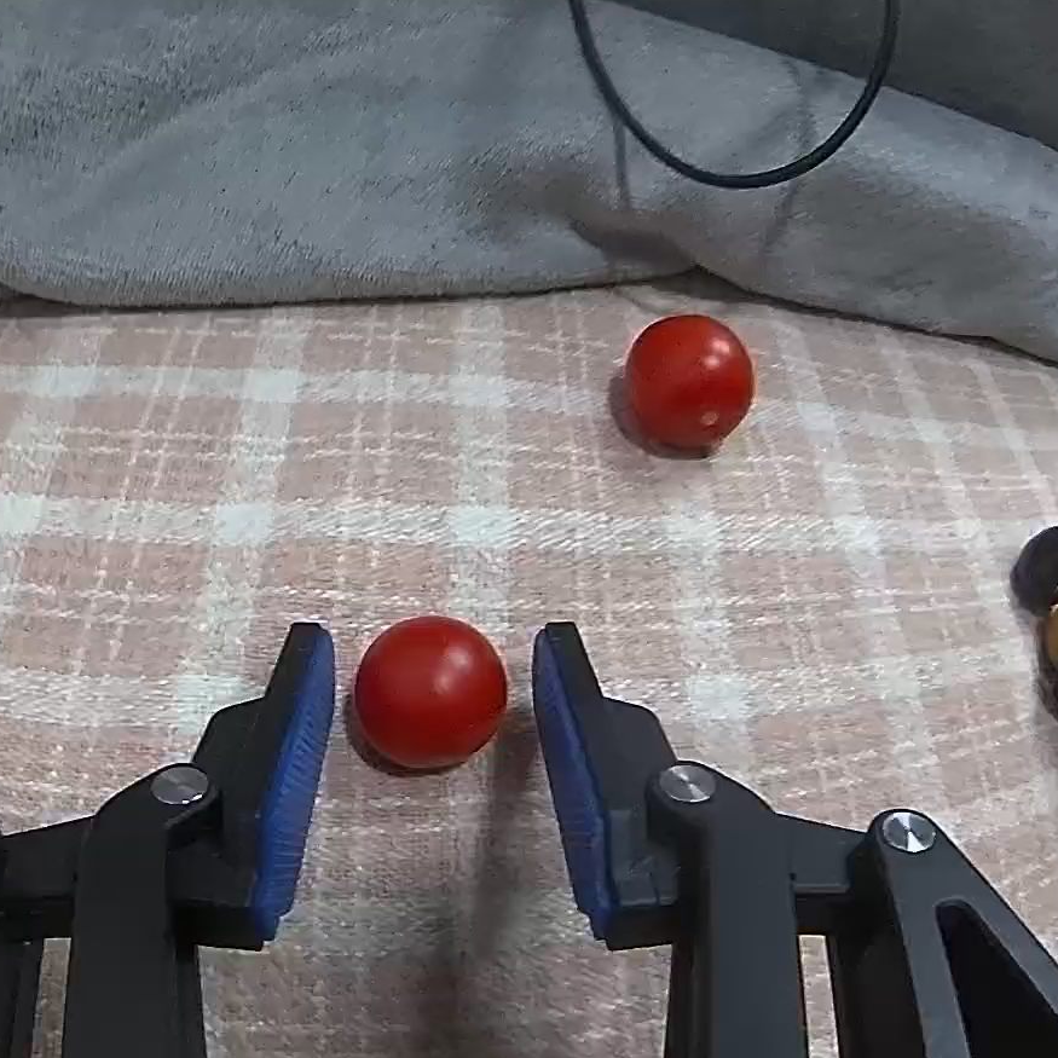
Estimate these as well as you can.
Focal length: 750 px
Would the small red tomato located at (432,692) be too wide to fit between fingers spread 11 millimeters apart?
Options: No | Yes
Yes

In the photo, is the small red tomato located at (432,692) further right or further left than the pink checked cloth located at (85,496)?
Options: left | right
right

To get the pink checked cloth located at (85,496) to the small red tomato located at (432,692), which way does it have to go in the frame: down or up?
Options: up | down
down

